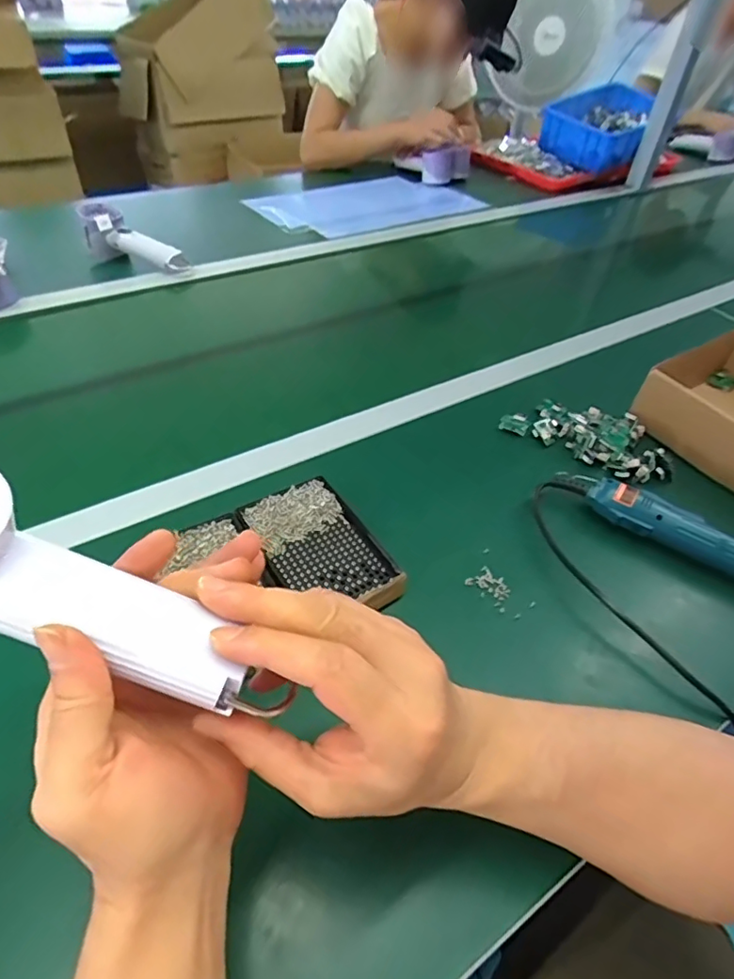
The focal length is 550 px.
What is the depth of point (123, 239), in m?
0.847
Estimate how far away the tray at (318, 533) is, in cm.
46.9
